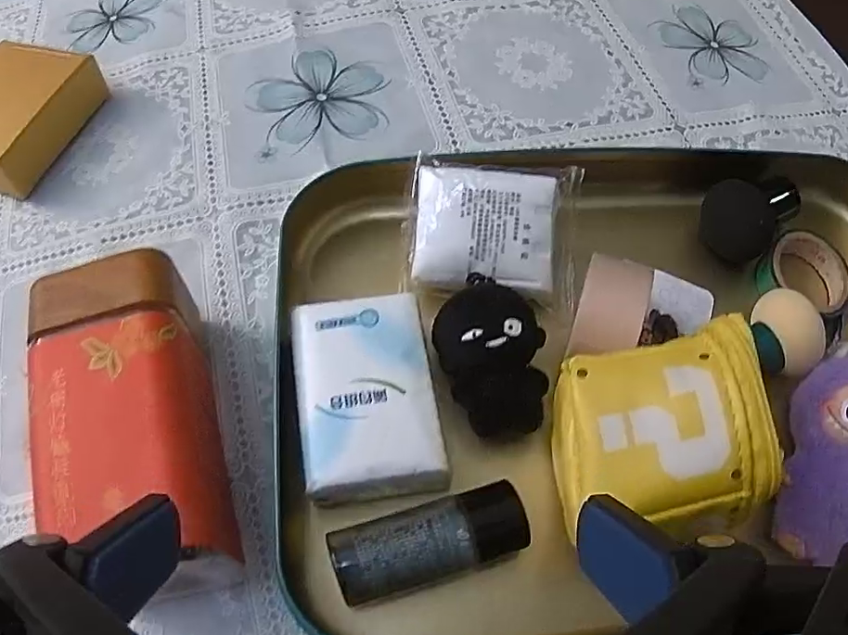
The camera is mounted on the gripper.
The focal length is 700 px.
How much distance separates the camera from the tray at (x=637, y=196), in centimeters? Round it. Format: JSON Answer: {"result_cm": 32}
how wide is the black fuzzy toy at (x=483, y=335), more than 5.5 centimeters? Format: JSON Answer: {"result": false}
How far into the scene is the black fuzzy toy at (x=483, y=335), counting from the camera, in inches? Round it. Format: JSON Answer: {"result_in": 10}
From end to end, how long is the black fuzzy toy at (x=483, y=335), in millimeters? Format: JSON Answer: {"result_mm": 61}
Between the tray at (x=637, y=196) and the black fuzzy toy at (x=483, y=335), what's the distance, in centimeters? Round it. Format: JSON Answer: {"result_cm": 13}
